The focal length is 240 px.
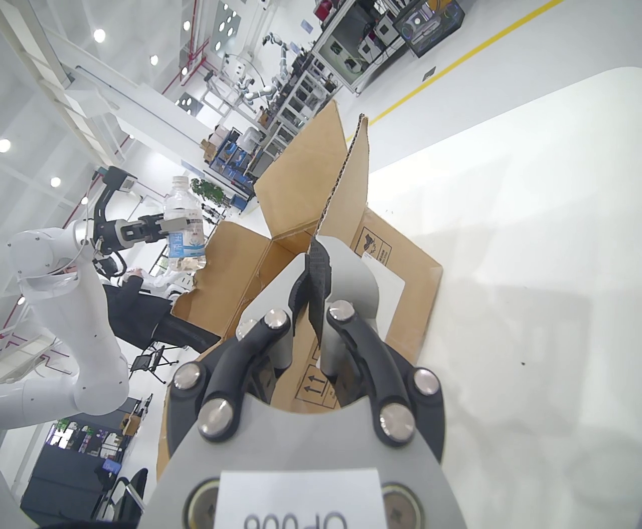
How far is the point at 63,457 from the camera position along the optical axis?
134.97 inches

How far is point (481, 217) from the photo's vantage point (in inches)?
12.43

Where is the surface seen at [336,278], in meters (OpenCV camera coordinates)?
(0.010, 0.010, 0.096)

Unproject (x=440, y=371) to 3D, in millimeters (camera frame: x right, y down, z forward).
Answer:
(147, 135, 267)

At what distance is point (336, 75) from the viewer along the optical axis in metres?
3.31

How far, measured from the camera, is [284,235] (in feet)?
1.57

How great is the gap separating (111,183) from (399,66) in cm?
334.7

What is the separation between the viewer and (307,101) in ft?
16.17

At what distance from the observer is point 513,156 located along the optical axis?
0.32 metres

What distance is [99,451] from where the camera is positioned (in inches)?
151.16

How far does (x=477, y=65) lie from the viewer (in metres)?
1.50

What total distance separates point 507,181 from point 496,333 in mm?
205

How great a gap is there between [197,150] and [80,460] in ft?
20.37

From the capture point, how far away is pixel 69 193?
5.52 m

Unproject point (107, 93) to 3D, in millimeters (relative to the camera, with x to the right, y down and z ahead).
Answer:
(-4022, -3163, 4423)

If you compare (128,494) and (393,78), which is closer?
(128,494)

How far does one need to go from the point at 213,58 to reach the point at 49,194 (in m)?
4.93

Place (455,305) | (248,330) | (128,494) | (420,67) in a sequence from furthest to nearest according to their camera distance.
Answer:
1. (420,67)
2. (128,494)
3. (455,305)
4. (248,330)

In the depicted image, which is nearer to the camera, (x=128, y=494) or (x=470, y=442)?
(x=470, y=442)

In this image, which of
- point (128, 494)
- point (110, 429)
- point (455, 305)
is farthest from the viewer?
point (110, 429)

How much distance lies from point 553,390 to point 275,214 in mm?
455

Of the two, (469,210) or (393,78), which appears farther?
(393,78)

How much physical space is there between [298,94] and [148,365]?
593.2 cm
